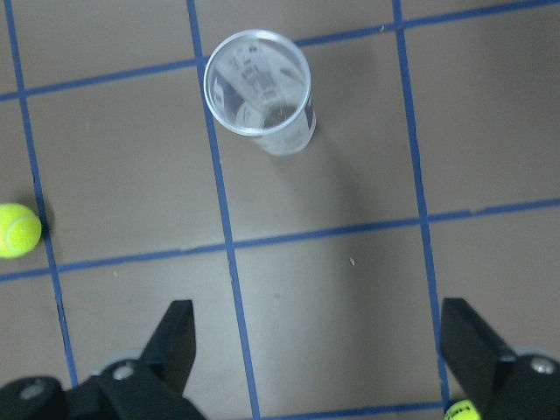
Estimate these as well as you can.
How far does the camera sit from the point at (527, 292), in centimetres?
49.9
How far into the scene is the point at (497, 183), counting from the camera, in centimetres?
49.4
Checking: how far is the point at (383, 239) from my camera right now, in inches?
20.0
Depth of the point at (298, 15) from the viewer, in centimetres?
50.0
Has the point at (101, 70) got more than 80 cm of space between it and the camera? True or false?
false
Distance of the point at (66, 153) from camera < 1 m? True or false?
true
